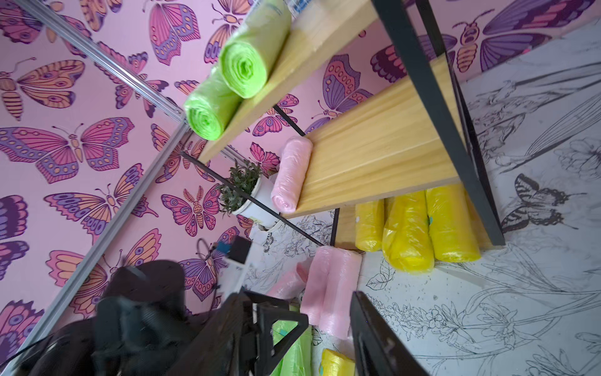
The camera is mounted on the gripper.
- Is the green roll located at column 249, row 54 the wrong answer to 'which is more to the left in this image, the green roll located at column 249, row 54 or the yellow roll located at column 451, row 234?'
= no
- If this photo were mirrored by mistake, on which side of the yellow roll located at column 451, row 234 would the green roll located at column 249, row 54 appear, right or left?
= right
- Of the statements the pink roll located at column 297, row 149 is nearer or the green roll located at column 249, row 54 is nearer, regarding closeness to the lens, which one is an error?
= the pink roll is nearer
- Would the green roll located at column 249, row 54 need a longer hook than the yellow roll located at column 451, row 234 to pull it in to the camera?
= no
